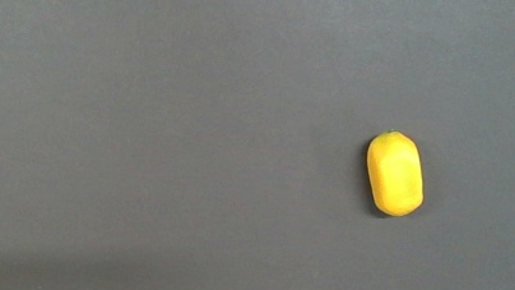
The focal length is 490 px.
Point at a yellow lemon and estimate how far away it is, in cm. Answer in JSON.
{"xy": [393, 159], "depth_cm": 45.3}
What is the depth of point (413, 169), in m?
0.452
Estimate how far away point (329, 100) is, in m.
0.487
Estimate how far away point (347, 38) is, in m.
0.473
